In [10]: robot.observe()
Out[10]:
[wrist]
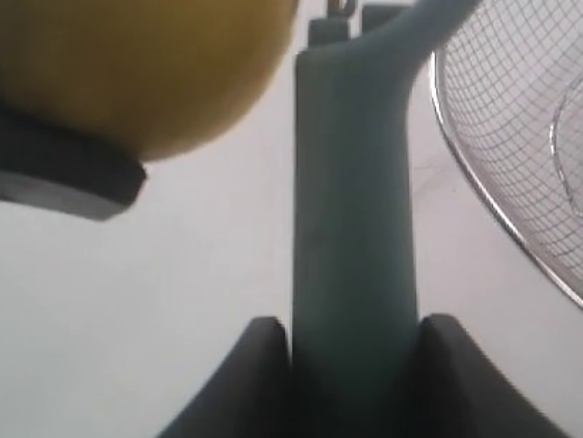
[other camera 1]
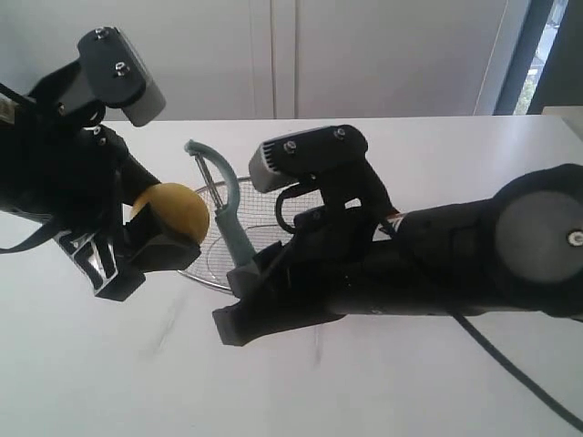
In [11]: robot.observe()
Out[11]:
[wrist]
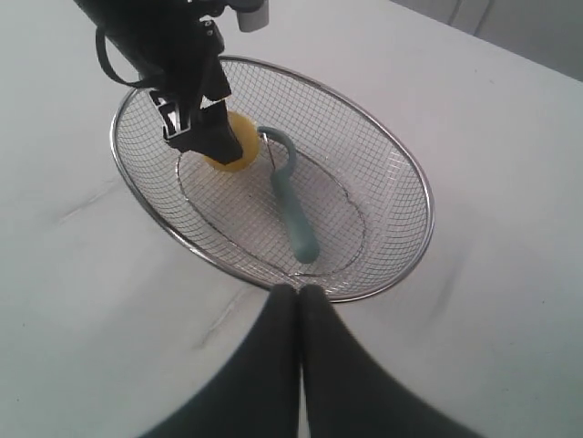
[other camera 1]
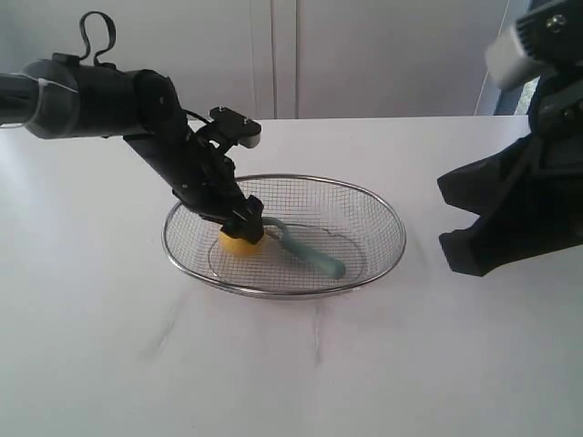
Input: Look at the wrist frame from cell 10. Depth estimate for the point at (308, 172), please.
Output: Maybe 10.8 cm.
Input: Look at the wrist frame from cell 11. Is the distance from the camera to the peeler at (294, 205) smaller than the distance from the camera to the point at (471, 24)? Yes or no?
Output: Yes
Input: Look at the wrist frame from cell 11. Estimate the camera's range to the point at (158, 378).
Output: It's 35.6 cm away.
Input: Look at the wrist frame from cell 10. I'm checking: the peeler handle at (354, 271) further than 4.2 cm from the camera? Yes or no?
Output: Yes
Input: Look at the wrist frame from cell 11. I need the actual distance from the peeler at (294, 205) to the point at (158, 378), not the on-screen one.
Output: Somewhere around 19.3 cm.
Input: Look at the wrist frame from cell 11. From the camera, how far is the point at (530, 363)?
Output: About 38.7 cm from the camera.
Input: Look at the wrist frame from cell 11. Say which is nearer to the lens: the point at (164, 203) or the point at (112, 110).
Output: The point at (164, 203) is closer to the camera.
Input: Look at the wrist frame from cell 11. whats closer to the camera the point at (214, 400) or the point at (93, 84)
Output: Going with the point at (214, 400).
